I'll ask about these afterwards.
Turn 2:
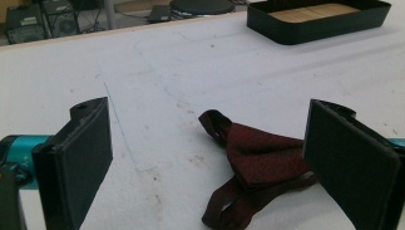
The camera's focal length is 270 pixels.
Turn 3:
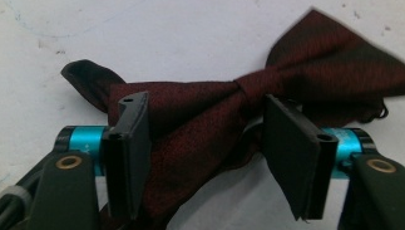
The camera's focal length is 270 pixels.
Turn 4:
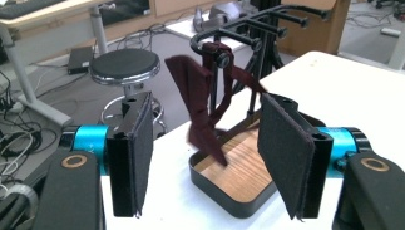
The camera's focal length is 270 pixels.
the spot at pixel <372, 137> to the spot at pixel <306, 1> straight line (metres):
1.731
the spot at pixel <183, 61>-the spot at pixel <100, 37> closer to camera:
spot at pixel <183, 61>
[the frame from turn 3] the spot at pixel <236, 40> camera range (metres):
0.146
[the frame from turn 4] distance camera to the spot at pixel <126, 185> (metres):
0.076
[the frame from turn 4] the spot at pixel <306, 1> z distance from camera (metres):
1.896
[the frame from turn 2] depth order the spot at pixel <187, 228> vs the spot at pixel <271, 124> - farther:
spot at pixel <271, 124>
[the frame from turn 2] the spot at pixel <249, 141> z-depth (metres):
0.187
